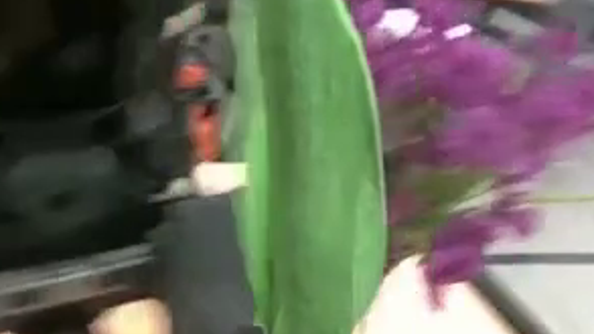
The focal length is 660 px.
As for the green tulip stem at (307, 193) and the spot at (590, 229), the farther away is the spot at (590, 229).
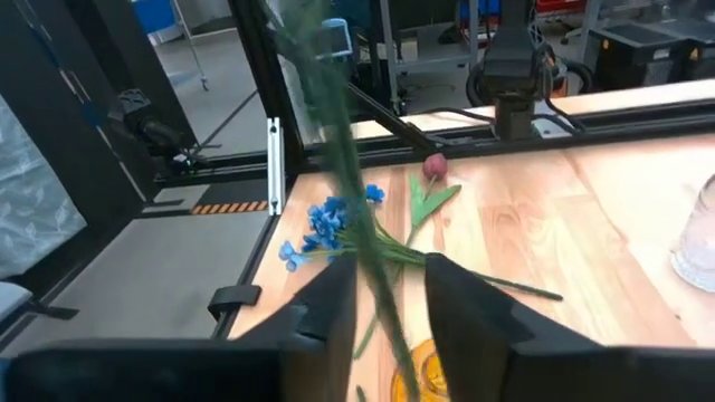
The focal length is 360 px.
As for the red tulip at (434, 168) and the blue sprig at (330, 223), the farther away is the red tulip.
